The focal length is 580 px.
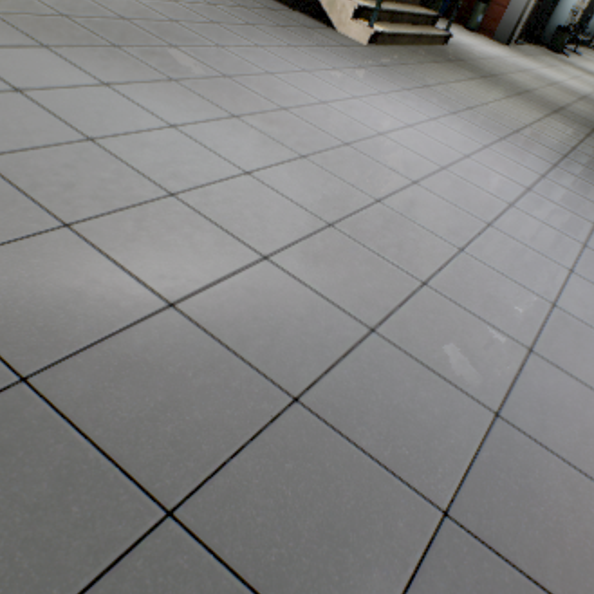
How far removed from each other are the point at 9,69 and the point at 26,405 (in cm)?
213

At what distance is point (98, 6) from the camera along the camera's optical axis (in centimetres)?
418

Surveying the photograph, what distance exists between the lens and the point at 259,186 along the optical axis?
106 inches

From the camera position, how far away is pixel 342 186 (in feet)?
9.79

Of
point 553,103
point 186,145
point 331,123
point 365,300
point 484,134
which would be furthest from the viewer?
point 553,103

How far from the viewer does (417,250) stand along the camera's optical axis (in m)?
2.68

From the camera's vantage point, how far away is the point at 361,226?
8.83ft

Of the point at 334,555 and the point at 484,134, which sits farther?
the point at 484,134

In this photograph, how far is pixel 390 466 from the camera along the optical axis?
160 centimetres

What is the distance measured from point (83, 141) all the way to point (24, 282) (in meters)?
1.01

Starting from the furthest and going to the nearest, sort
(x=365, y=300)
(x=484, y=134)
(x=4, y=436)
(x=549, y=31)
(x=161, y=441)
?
1. (x=549, y=31)
2. (x=484, y=134)
3. (x=365, y=300)
4. (x=161, y=441)
5. (x=4, y=436)

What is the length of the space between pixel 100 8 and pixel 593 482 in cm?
429

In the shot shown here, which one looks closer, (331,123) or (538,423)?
(538,423)

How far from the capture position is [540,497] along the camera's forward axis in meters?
1.68

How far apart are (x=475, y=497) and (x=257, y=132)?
90.3 inches

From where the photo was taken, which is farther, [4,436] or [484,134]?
[484,134]

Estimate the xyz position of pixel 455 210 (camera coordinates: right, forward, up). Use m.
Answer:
(0.91, 3.22, 0.50)

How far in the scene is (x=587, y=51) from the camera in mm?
17082

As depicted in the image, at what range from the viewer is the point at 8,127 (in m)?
2.40

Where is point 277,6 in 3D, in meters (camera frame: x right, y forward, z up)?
(-0.22, 6.44, 3.36)

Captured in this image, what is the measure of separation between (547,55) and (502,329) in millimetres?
12134

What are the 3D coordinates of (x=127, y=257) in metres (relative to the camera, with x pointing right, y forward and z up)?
(-0.56, 1.97, 0.14)

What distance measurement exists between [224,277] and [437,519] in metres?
1.04
